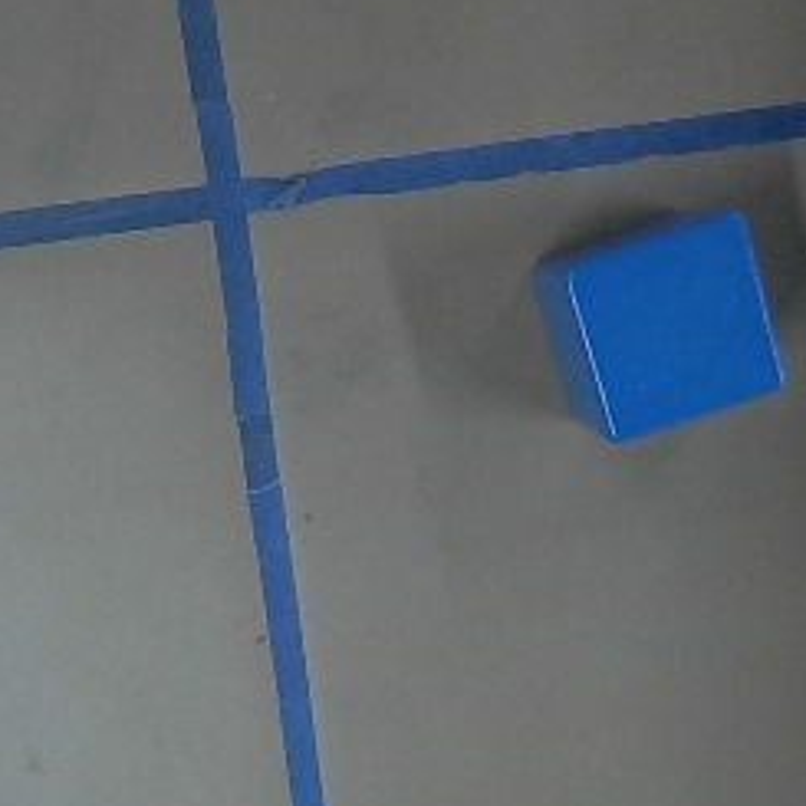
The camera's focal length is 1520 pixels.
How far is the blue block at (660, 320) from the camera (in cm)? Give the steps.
Actual span ≈ 5.0 cm
Edge pixels: (634, 235), (691, 417)
Span in pixels = √((691 - 634)² + (417 - 235)²) = 191 px
Distance from the camera = focal length · actual span / span in pixels = 1520 · 5.0 / 191 = 39.8 cm
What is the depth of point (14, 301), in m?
0.442
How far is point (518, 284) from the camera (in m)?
0.447
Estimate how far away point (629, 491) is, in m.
0.463
